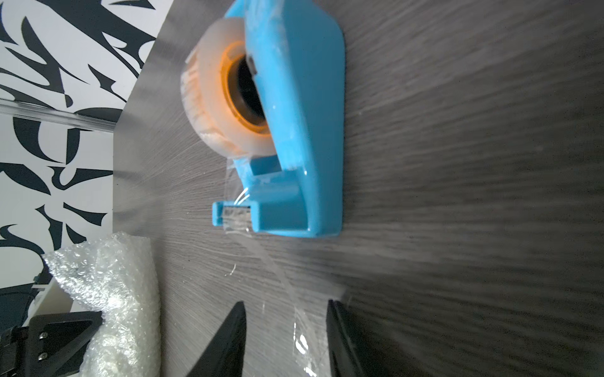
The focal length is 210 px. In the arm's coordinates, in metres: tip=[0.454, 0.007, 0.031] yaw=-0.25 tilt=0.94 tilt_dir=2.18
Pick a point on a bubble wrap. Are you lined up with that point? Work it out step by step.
Bubble wrap: at (103, 271)
Going straight down, the gripper lands at: (317, 299)
Error right in the image ≈ -0.265 m
Error up in the image ≈ -0.028 m (measured parallel to the ground, though from here the point appears above the landing spot)
Image right, in the arm's axes = (cos(yaw), sin(yaw)) = (cos(-0.25), sin(-0.25)) = (0.969, -0.247)
Image up, in the arm's axes = (-sin(yaw), cos(yaw)) = (0.247, 0.969)
Move = error right × image right + error up × image up = -0.265 × (0.969, -0.247) + (-0.028) × (0.247, 0.969) = (-0.264, 0.038) m
New position = tip + move = (0.454, 0.007) + (-0.264, 0.038) = (0.190, 0.045) m
Length of the move = √((-0.264)² + 0.038²) = 0.267 m
Lined up (within 0.02 m)? 0.267 ≥ 0.02, so no
